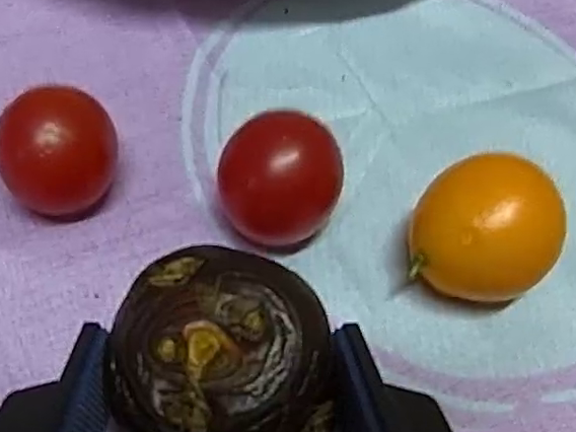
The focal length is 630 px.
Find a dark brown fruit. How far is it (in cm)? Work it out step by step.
Position in the image: (220, 338)
Edges: (109, 367), (331, 361)
Apparent size = sqrt((331 - 109)^2 + (367 - 361)^2) = 222 px
Actual size: about 4.1 cm
Distance = focal length * actual size / apparent size = 630 * 4.1 / 222 = 11.6 cm
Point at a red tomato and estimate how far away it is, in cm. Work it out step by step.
Position in the image: (282, 159)
Edges: (279, 111), (279, 246)
Apparent size = 246 - 111 = 135 px
Actual size: about 3.0 cm
Distance = focal length * actual size / apparent size = 630 * 3.0 / 135 = 14.0 cm
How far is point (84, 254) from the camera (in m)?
0.143
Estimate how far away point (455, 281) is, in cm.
12.8
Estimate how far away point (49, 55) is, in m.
0.182
